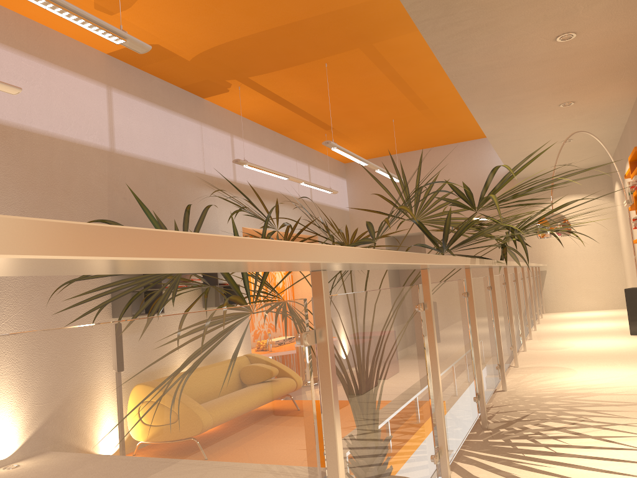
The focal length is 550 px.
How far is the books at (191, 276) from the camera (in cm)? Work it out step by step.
Edges: (182, 276), (201, 276)
True size ~ 23.1 cm
Size in the image = 201 - 182 = 19 px
Distance from the camera = focal length * true size / size in the image = 550 * 23.1 / 19 = 668.7 cm
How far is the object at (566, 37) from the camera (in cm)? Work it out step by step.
Edges: (556, 39), (576, 34)
True size ~ 16.2 cm
Size in the image = sqrt((576 - 556)**2 + (39 - 34)**2) = 21 px
Distance from the camera = focal length * true size / size in the image = 550 * 16.2 / 21 = 424.3 cm
